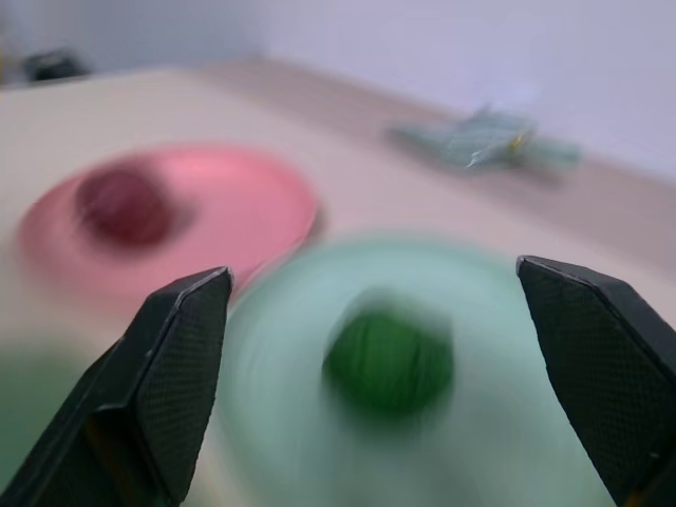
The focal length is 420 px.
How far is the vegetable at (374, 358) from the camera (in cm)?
18.8
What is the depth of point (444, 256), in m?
0.273
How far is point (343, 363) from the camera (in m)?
0.189
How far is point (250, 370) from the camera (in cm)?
20.0
